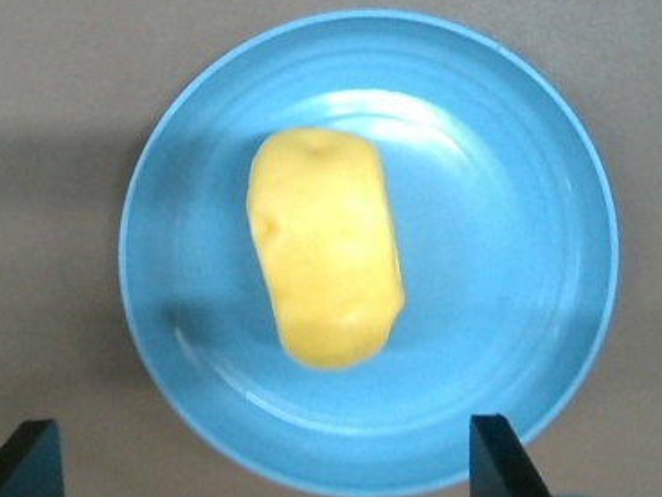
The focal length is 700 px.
<question>Along the approach axis only, how far from the fingertips to the light-blue plate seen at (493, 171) in cm? Tell me briefly.</question>
<answer>Roughly 12.8 cm ahead of the tips.</answer>
<question>What offset, measured in the gripper's frame, separates the fingertips from the yellow potato in cm? Use a full sentence.</question>
<answer>Move the gripper 1.4 cm to the right, 4.3 cm up and 8.8 cm forward.</answer>
<question>Relative to where the hand is now, is the light-blue plate left or right? Tell me briefly.</question>
<answer>Looks like right.</answer>
<question>In the gripper's camera frame: up or down to point at the light-blue plate? Tell me briefly.</question>
<answer>Up, in the camera frame.</answer>
